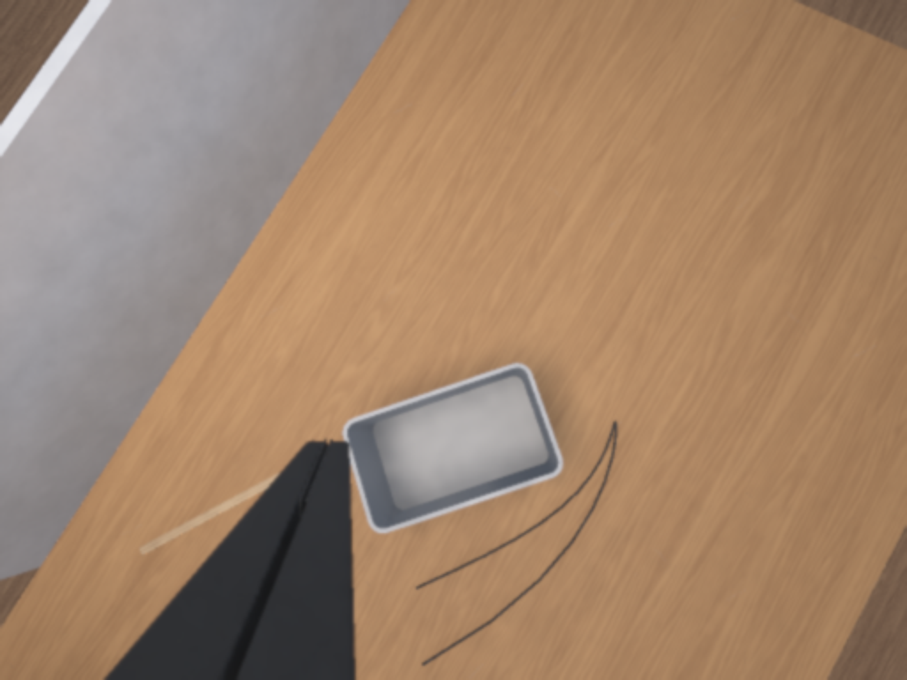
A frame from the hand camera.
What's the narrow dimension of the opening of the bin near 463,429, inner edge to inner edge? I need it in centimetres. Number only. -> 10
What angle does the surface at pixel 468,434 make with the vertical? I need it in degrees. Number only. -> 90
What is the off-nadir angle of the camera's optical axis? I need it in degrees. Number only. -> 10
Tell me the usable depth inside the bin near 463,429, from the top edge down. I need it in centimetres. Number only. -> 10
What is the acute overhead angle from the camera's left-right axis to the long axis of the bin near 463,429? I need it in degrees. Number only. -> 18
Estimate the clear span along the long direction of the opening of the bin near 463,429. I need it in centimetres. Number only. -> 18
